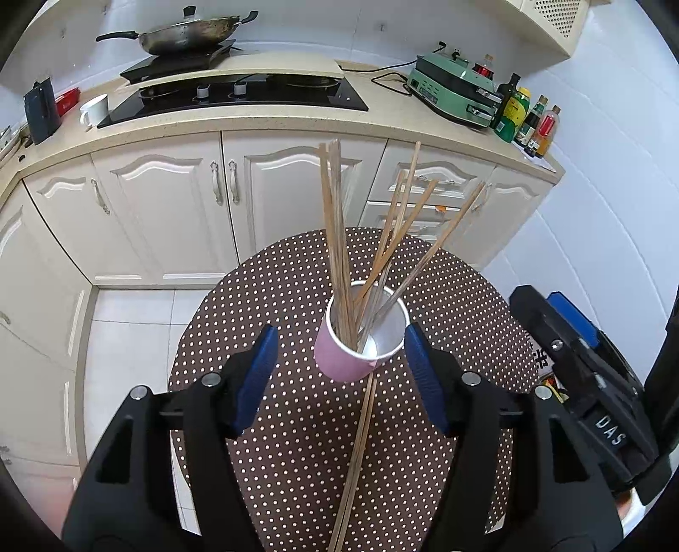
straight-line distance pixel (535, 338) to pixel (297, 448) (cm): 26.2
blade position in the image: blade not visible
more distant of pixel (137, 127) / pixel (556, 242): pixel (556, 242)
